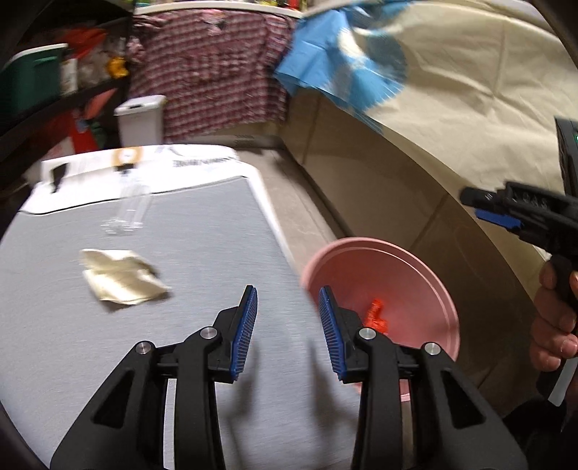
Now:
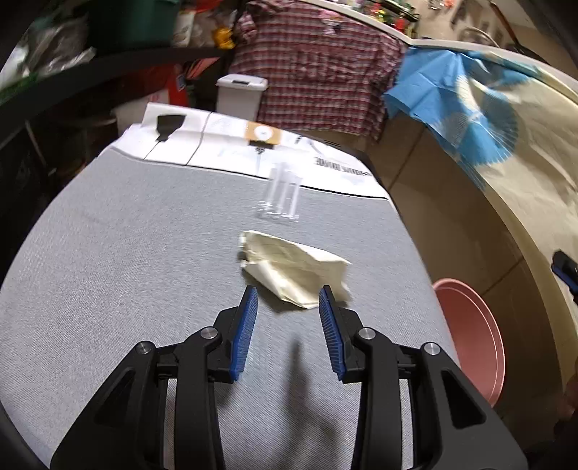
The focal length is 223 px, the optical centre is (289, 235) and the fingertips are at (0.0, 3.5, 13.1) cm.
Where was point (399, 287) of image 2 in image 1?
[231, 266]
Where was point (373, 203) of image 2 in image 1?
[225, 186]
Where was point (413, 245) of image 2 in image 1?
[271, 215]
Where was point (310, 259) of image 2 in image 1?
[115, 261]
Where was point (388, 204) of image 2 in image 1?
[243, 182]
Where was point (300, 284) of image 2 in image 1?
[127, 284]
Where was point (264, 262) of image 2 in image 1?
[88, 272]
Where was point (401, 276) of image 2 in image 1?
[237, 254]
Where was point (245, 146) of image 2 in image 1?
[111, 174]
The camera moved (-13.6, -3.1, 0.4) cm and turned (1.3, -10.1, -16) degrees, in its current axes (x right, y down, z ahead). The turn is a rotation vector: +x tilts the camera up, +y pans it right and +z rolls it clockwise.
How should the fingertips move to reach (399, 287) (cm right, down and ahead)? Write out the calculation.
In image 1: (231, 266)
Lens distortion: too large to triangulate
Estimated depth ≈ 20.5 cm
Right of the camera ≈ 11.2 cm
Down from the camera ≈ 5.3 cm
Offset = (right, down, depth) − fingertips = (11.2, 5.3, 20.5) − (0.0, 3.5, 13.1) = (11.2, 1.8, 7.4) cm
Between the fingers? no
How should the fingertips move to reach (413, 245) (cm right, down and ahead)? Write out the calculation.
In image 1: (271, 215)
Lens distortion: too large to triangulate
Estimated depth ≈ 25.7 cm
Right of the camera ≈ 16.0 cm
Down from the camera ≈ 1.2 cm
Offset = (right, down, depth) − fingertips = (16.0, 1.2, 25.7) − (0.0, 3.5, 13.1) = (16.0, -2.3, 12.6) cm
Between the fingers? no
